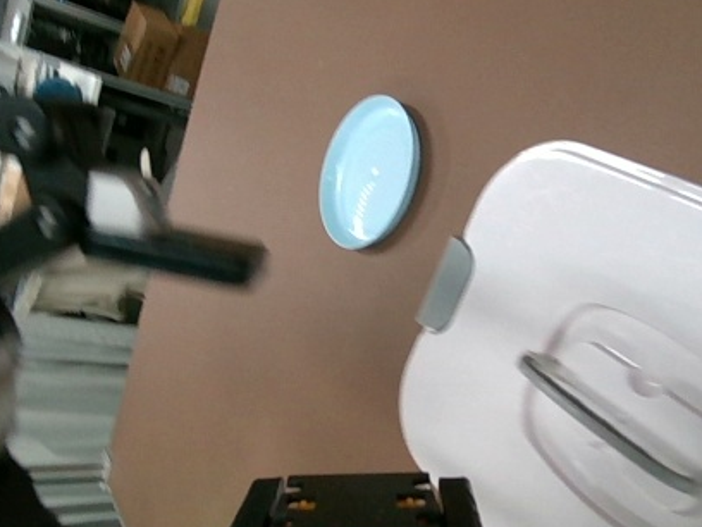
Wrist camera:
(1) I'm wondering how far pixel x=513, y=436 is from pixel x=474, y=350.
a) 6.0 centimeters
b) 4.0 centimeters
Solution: a
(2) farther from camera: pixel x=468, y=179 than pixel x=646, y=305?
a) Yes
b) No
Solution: a
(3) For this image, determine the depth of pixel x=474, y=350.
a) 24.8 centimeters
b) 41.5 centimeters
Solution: b
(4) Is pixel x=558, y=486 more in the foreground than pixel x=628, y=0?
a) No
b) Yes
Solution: b
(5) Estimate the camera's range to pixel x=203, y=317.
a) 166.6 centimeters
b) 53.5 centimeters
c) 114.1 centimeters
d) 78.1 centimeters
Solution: c
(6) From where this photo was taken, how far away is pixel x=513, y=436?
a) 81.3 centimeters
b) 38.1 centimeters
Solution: b
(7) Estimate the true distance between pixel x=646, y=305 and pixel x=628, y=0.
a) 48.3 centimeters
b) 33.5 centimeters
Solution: b
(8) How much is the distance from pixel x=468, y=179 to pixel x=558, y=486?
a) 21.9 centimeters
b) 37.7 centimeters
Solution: b
